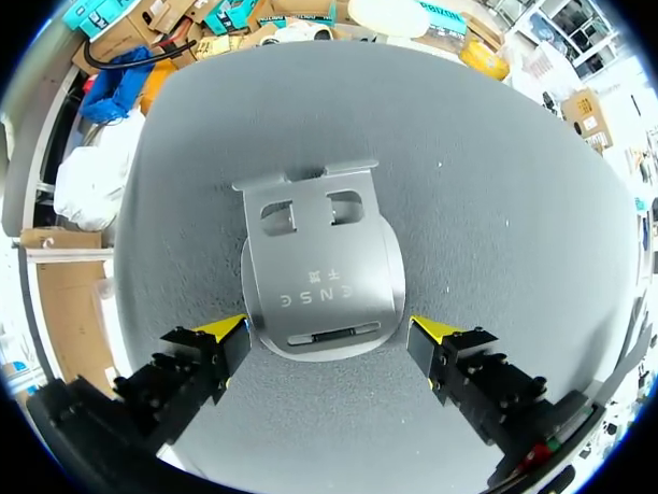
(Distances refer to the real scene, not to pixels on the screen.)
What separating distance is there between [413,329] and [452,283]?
42 millimetres

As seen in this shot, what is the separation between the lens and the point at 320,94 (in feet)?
0.369

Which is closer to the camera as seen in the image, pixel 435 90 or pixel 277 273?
pixel 277 273

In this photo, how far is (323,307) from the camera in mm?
96

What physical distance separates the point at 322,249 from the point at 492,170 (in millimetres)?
126

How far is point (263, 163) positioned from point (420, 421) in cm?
19.6

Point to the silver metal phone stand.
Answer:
(324,266)

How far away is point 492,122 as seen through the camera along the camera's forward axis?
0.118 metres

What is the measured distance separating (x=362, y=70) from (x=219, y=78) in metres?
0.097

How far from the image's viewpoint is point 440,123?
0.116 meters

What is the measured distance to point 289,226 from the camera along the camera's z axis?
0.102 m

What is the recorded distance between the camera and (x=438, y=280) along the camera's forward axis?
4.54 inches

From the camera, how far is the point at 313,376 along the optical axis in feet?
0.368

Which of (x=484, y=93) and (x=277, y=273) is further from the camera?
(x=484, y=93)

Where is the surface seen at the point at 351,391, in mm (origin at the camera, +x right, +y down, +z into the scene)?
(13, 85, 113)

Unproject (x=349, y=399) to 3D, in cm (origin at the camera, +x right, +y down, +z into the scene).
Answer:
(1.2, 9.2, 11.3)

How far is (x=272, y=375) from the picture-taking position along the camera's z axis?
0.111m
